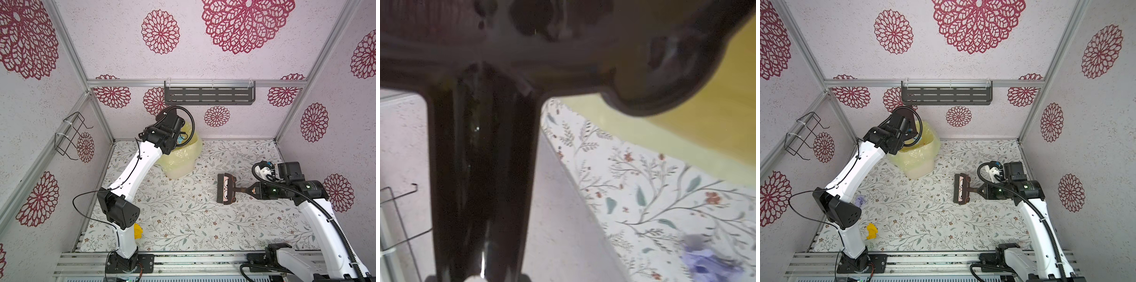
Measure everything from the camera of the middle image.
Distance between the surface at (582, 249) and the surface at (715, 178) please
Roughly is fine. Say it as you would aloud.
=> eleven inches
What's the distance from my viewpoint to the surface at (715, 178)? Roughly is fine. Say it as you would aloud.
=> fifteen inches
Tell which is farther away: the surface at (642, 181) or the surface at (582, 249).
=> the surface at (582, 249)
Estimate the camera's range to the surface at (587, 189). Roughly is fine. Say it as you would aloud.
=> twenty-one inches
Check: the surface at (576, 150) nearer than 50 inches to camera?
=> yes
